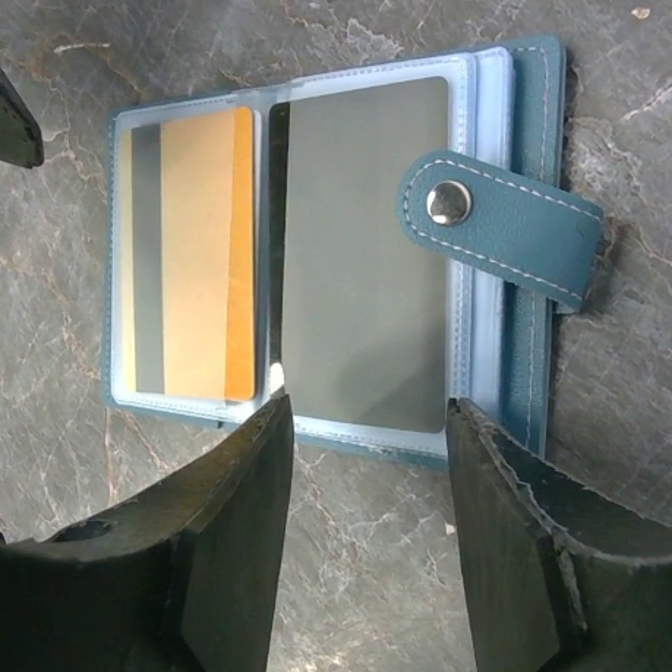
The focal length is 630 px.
Ignoring sideways offset, the grey card seen at 363,334 is ahead of the fingertips along the tool axis by 21 mm.
Ignoring sideways offset, the tan-gold card seen at 186,155 is ahead of the fingertips along the tool axis by 84 mm.
Lining my fingers up with the tan-gold card seen at 186,155 takes a sideways move of 56 mm left.
